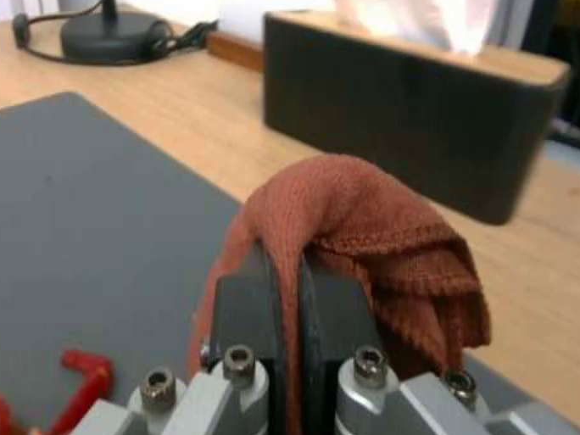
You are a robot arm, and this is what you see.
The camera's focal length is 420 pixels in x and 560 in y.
Q1. Depth-wise, the towel at (x=338, y=202) or the spot at (x=332, y=85): which comes first?
A1. the towel at (x=338, y=202)

Q2. Depth-wise, the spot at (x=33, y=372) or the spot at (x=27, y=303): which comes first?
A2. the spot at (x=33, y=372)

Q3. Depth-wise, the spot at (x=256, y=248) or the spot at (x=574, y=363): which comes first?
A3. the spot at (x=256, y=248)

Q4. Depth-wise, the spot at (x=382, y=60) or the spot at (x=327, y=257): which comes first?
A4. the spot at (x=327, y=257)

Q5. What distance separates the spot at (x=382, y=60) from the spot at (x=27, y=303)?
A5. roughly 28 cm

Q6. Kindly provide the distance between the spot at (x=327, y=257) and the spot at (x=256, y=248).
A6. roughly 3 cm

